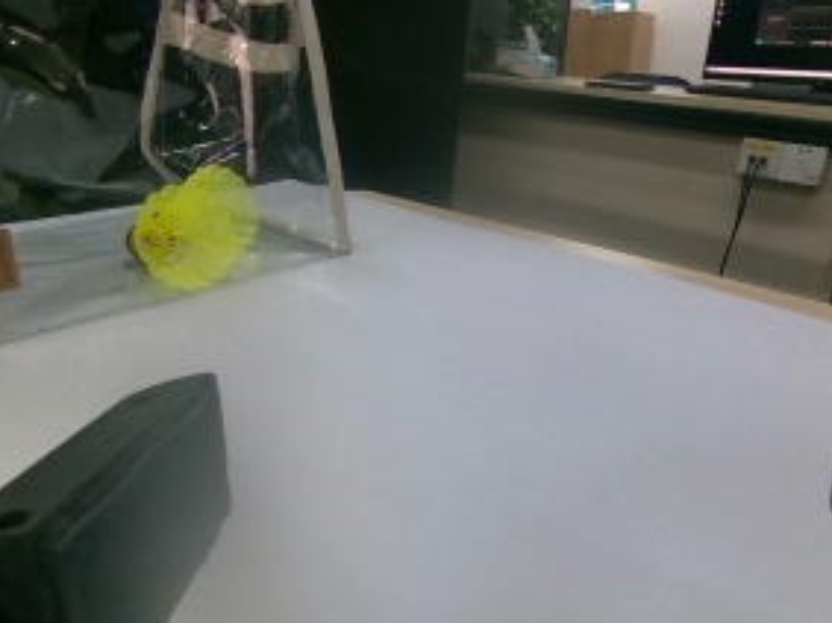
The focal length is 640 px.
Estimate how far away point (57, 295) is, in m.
0.377
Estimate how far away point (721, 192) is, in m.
1.234
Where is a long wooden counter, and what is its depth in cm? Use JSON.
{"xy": [792, 113], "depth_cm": 109.6}
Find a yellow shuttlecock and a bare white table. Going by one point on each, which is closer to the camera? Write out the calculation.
Yellow shuttlecock: at (195, 224), depth ~ 41.5 cm
Bare white table: at (557, 427), depth ~ 28.3 cm
Compare the depths: 28.3 < 41.5
Answer: bare white table
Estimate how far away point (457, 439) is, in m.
0.269
